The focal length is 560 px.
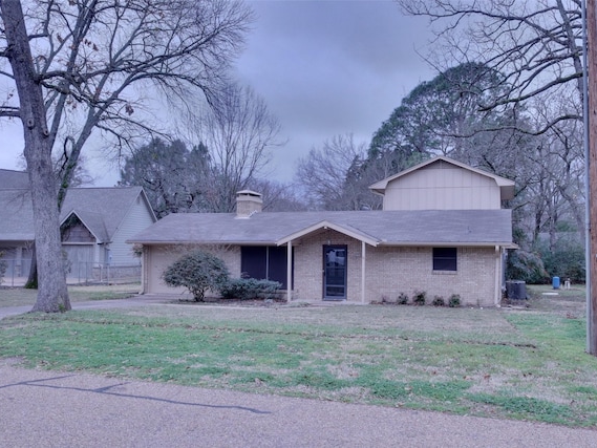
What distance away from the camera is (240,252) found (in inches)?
880

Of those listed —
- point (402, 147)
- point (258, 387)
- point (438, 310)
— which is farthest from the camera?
point (402, 147)

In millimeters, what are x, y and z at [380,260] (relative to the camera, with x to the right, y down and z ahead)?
(2973, 1333, 20231)

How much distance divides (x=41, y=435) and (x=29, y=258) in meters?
35.9

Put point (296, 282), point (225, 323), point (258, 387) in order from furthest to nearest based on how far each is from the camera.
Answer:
point (296, 282) > point (225, 323) > point (258, 387)

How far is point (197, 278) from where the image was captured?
19394mm

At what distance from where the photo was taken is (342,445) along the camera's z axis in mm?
4912

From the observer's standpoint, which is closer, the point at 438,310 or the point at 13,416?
the point at 13,416

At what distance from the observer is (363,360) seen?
27.4ft

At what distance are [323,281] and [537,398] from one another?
1468 cm

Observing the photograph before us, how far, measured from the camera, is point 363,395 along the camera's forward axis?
6.52 meters

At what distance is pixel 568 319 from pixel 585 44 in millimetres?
7543

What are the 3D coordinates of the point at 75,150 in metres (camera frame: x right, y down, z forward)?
(-9.43, -3.10, 23.75)

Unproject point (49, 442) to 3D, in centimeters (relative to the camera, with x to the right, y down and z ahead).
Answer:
(-222, 195, 503)

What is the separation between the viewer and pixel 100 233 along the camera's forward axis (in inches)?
1396

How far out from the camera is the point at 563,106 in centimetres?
2216

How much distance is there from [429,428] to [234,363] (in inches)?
140

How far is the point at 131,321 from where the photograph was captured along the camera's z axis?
1280 centimetres

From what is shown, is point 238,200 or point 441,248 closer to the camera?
point 441,248

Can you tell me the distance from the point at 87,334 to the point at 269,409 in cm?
614

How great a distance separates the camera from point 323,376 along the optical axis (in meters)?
7.31

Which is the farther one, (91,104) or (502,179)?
(502,179)

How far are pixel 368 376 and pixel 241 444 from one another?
2766mm
